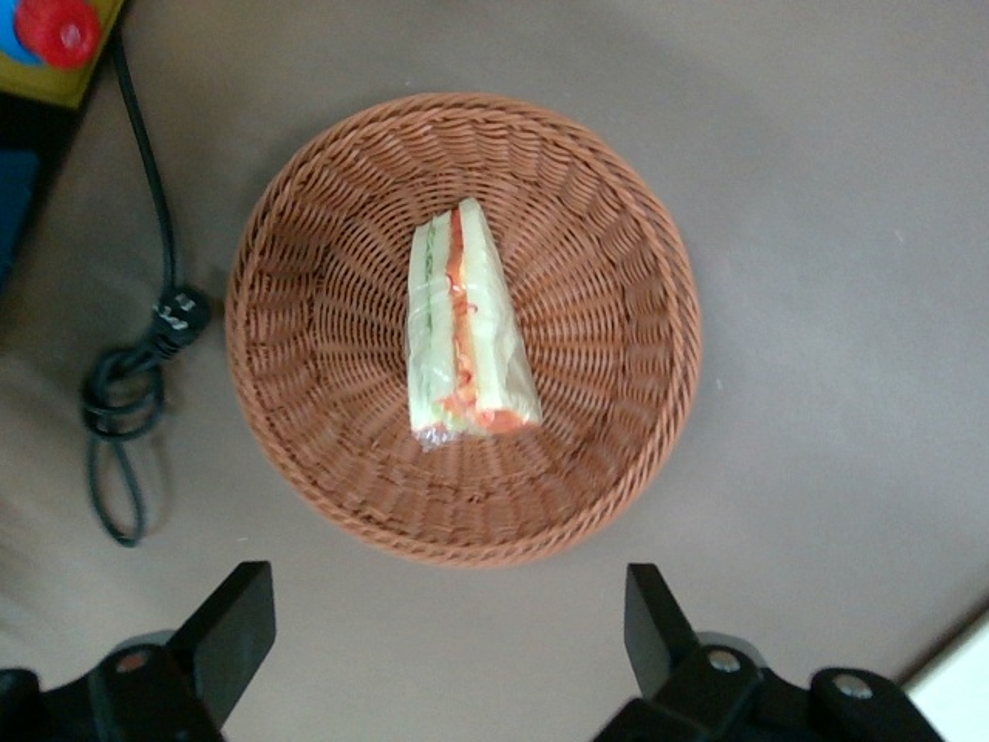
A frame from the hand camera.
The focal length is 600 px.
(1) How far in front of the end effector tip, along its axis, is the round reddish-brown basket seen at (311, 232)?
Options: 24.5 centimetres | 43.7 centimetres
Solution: 24.5 centimetres
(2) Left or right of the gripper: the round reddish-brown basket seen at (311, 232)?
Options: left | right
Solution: left
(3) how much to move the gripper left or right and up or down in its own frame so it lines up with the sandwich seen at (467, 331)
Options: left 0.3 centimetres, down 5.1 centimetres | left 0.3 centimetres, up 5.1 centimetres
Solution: left 0.3 centimetres, up 5.1 centimetres
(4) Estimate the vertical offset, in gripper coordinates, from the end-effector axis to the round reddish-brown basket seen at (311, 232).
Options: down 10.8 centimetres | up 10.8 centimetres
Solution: up 10.8 centimetres
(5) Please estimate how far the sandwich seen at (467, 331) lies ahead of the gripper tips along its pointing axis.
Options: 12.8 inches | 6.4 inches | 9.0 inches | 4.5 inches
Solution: 6.4 inches
